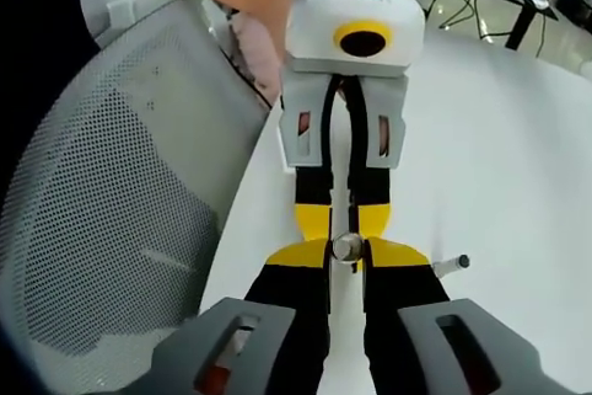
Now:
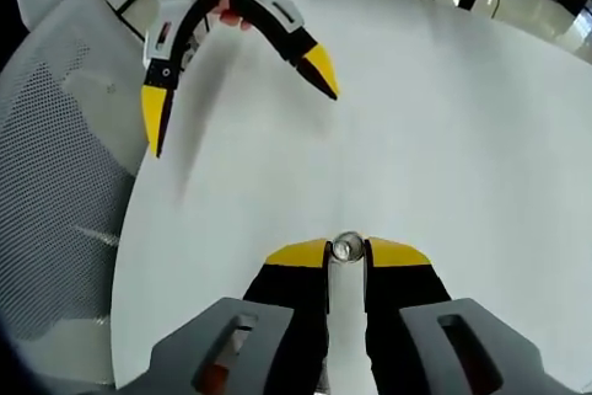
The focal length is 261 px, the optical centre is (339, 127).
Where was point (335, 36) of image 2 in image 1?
[415, 76]
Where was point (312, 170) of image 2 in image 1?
[413, 198]
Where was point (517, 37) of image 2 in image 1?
[559, 75]
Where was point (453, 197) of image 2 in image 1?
[520, 219]
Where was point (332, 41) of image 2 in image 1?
[413, 81]
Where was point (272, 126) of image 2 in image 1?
hidden
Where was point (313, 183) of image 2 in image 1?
[415, 209]
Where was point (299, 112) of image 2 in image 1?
hidden
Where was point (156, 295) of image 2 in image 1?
hidden
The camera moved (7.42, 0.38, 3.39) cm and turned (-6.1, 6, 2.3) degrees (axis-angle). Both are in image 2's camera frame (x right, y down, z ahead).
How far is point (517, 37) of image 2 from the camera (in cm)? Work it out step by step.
In image 1: (559, 75)
Lens distortion: too large to triangulate
Depth ≈ 41.6 cm
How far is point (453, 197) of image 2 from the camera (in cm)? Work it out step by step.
In image 1: (520, 219)
Lens distortion: too large to triangulate
Depth ≈ 22.8 cm
